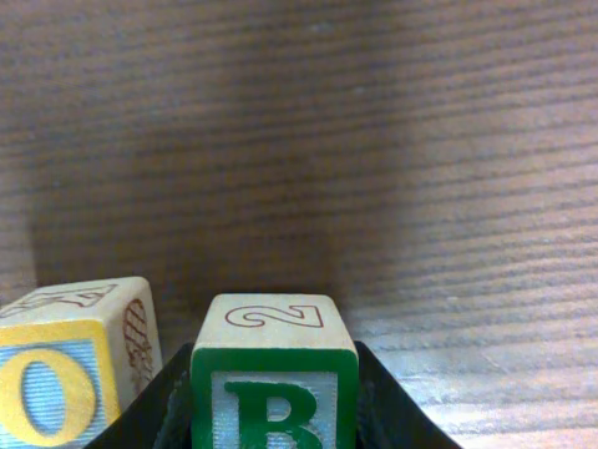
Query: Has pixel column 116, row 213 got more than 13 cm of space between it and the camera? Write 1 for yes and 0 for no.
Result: 0
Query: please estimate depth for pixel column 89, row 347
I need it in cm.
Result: 7.2 cm.
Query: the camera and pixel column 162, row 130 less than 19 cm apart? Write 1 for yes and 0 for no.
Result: 1
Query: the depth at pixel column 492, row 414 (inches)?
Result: Approximately 4.5 in.
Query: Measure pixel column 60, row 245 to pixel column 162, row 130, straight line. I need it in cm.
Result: About 3.9 cm, straight-line.
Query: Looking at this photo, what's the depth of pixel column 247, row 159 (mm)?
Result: 99 mm from the camera.
